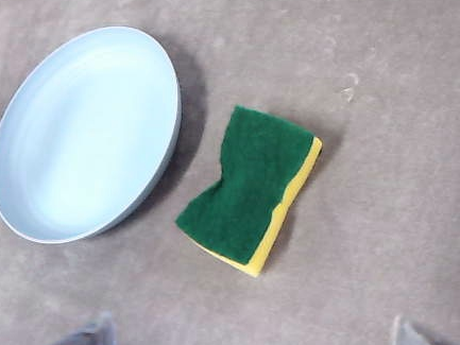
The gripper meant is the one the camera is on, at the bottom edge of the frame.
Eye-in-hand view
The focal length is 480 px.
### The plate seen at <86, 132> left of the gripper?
Yep.

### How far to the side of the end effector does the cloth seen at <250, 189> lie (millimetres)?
Left: 3 mm.

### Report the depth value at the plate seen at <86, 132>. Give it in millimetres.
Approximately 436 mm.

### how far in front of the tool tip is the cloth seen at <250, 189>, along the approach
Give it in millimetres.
Approximately 190 mm.

